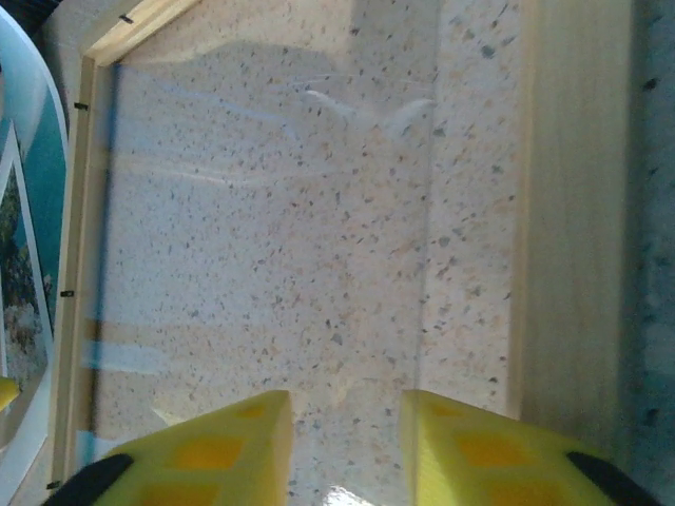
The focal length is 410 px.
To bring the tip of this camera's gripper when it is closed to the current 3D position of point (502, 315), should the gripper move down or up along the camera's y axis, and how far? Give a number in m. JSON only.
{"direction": "up", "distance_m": 0.018}

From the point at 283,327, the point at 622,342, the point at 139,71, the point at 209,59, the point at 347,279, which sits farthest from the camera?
the point at 139,71

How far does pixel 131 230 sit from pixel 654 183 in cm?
28.2

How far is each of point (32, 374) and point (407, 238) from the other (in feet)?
1.474

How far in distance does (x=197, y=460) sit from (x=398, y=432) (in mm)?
82

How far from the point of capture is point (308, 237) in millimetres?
168

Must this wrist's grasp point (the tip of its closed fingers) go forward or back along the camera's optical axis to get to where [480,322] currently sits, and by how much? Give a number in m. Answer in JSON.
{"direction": "forward", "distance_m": 0.027}

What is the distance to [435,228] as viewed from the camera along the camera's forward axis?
131 mm

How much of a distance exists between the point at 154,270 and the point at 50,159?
259 millimetres

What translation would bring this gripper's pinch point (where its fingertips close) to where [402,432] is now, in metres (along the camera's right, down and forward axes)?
(0.019, 0.023, 0.041)

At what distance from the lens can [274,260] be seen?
18.1 centimetres

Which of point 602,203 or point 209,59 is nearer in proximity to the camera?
point 602,203

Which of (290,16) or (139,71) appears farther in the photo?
(139,71)

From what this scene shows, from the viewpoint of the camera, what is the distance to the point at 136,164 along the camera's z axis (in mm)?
278

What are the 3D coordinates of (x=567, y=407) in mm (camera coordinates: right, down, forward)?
(57, 37, 101)

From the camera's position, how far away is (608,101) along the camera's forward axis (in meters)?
0.099

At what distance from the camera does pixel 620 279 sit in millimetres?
96

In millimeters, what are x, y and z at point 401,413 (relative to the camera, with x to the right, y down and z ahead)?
(20, 51, 135)

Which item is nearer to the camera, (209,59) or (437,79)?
(437,79)

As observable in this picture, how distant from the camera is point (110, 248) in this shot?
30.0cm

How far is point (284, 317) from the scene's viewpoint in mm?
175

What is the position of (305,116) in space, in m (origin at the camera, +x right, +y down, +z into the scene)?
(-0.014, -0.059, 0.173)

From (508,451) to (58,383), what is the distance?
0.335m

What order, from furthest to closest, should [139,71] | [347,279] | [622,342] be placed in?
[139,71]
[347,279]
[622,342]

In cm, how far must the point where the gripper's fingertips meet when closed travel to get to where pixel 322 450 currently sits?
7.5

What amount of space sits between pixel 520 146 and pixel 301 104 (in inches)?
3.80

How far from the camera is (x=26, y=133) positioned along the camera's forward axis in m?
0.478
